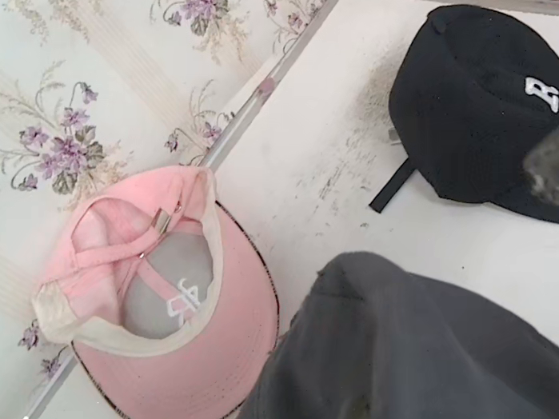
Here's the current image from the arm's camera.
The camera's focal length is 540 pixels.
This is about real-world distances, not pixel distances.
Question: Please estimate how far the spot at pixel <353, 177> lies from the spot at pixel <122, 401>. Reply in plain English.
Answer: The estimated distance from the spot at pixel <122, 401> to the spot at pixel <353, 177> is 27.2 cm.

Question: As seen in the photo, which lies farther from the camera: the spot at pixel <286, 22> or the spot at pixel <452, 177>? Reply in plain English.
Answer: Of the two, the spot at pixel <286, 22> and the spot at pixel <452, 177>, the farther is the spot at pixel <286, 22>.

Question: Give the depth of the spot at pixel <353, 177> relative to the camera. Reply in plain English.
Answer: The camera's distance to the spot at pixel <353, 177> comes out to 56.4 cm.

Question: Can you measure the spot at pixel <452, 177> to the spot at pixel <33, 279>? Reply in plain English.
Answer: The estimated distance from the spot at pixel <33, 279> to the spot at pixel <452, 177> is 42.8 cm.

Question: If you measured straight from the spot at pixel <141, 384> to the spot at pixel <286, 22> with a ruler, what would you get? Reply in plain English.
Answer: In the real scene, the spot at pixel <141, 384> and the spot at pixel <286, 22> are separated by 46.2 cm, point to point.

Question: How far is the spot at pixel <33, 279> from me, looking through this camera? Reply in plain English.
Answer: Relative to the camera, the spot at pixel <33, 279> sits at a depth of 61.5 cm.

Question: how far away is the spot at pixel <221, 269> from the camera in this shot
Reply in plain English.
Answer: The scene depth at the spot at pixel <221, 269> is 55.1 cm.

